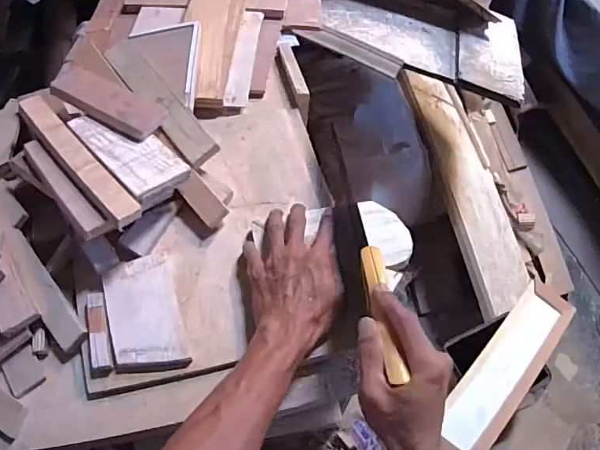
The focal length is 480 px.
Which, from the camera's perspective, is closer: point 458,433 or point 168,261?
point 168,261

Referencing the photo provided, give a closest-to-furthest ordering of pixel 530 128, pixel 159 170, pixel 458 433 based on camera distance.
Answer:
pixel 159 170, pixel 458 433, pixel 530 128

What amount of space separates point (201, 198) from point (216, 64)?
0.238 metres

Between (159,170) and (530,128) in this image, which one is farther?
(530,128)

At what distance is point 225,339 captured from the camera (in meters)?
0.504

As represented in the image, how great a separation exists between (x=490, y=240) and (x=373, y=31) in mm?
701

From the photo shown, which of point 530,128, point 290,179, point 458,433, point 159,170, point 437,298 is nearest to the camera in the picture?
point 159,170

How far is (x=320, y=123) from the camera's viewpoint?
4.418 feet

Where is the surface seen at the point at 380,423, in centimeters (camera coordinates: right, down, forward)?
(6.0, 15.8, 35.9)

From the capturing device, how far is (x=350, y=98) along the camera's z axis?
133.0 centimetres

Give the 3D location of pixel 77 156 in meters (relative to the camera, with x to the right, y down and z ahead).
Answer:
(-0.253, -0.075, 0.502)

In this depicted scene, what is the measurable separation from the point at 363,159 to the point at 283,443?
33.04 inches

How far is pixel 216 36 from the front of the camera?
69.5 cm

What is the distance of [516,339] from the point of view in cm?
113.6

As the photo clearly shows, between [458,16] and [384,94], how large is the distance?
0.329m

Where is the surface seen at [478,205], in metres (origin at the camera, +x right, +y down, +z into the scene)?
(0.545, -0.060, 1.409)

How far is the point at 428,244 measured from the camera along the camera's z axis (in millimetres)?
1501

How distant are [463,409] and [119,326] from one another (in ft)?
2.862

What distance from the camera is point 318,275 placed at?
485 mm

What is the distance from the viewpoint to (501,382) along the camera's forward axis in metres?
1.069

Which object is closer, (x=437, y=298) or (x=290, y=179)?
(x=290, y=179)

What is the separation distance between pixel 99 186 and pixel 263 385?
10.77 inches

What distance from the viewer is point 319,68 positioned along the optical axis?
56.20 inches
